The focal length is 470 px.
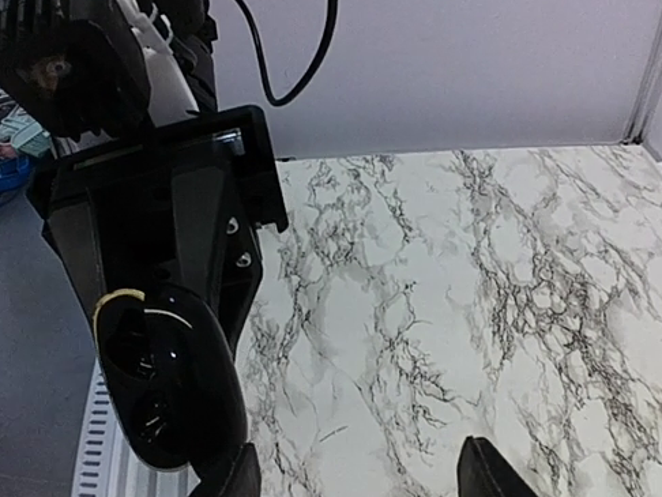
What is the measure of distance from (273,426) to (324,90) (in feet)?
1.583

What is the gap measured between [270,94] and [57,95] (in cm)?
52.4

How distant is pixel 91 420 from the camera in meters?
0.407

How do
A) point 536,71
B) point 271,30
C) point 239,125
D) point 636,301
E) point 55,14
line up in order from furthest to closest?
point 536,71 → point 271,30 → point 636,301 → point 239,125 → point 55,14

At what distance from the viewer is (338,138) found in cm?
73.9

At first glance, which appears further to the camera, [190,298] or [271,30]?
[271,30]

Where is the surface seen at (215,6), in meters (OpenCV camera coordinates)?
(-0.160, -0.326, 0.566)

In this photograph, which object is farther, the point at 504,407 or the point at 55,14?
the point at 504,407

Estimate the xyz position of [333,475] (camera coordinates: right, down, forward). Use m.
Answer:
(0.000, 0.193, 0.369)

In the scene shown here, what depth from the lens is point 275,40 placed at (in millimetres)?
613

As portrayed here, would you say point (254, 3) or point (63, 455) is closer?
point (63, 455)

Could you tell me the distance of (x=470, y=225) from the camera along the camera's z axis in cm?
57.0

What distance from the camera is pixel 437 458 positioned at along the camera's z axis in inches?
14.70

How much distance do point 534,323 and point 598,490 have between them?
19.1cm

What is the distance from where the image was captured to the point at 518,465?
36.0cm

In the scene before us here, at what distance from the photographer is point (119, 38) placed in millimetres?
106

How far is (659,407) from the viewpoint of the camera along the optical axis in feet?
1.232

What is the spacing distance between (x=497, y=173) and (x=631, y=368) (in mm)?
338

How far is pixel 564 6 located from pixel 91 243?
0.714 meters

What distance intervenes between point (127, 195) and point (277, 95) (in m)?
0.564

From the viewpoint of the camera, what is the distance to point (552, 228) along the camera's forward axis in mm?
561

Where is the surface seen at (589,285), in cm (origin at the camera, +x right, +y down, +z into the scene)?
(30.2, 4.6, 49.3)

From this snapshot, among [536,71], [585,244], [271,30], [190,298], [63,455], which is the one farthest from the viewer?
[536,71]
